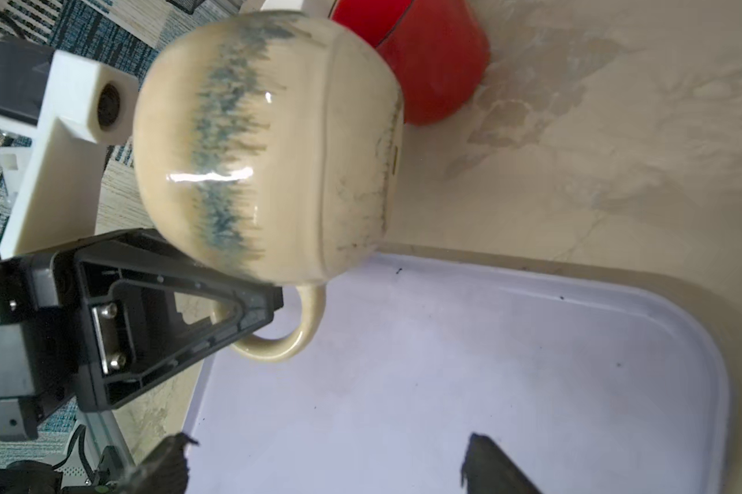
Q1. How far do the arm's fingertips sit from the cream mug located at column 269, row 107?
(A) 0.06 m
(B) 0.09 m
A1. B

Q2. Which direction, left or right, aligns the end effector with the handle located at column 264, row 350?
(A) right
(B) left
A2. B

Q3. How far to the side of the end effector does the red mug located at column 426, row 57 lie?
(A) 0.07 m to the left
(B) 0.07 m to the right
A3. B

